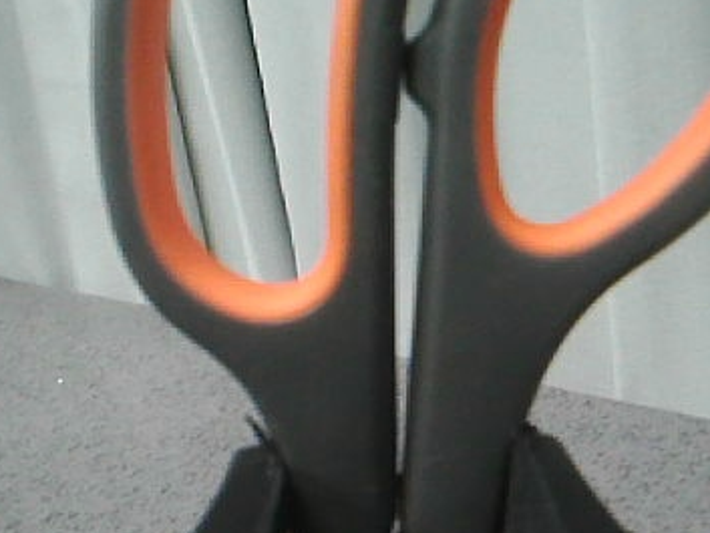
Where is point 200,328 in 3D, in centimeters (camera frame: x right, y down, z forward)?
(-1.8, 0.7, 11.6)

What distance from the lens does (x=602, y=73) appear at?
1.339 feet

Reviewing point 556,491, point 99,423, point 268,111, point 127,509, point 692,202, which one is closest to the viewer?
point 556,491

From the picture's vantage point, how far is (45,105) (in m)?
0.690

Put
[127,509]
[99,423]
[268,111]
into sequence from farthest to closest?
[268,111]
[99,423]
[127,509]

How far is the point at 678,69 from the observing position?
1.299 ft

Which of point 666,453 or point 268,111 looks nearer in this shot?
point 666,453

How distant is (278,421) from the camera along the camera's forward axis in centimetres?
11.4

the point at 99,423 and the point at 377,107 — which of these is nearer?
the point at 377,107

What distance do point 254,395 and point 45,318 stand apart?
0.593 meters

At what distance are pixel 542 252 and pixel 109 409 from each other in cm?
43.7

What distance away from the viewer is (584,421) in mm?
448

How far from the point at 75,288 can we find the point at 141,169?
0.645 metres

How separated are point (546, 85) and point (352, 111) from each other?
14.64 inches

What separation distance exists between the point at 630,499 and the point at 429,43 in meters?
0.316

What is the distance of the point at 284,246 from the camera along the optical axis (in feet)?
1.930

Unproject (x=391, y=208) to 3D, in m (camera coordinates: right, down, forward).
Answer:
(0.004, -0.007, 0.119)

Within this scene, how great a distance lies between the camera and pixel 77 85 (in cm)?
65.7

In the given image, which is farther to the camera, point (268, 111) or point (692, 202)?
point (268, 111)

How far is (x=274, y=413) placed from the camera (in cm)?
11.4

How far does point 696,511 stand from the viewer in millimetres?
373

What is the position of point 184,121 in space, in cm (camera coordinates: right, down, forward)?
(-10.4, -8.8, 60.4)

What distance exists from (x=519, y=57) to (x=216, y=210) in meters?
0.222
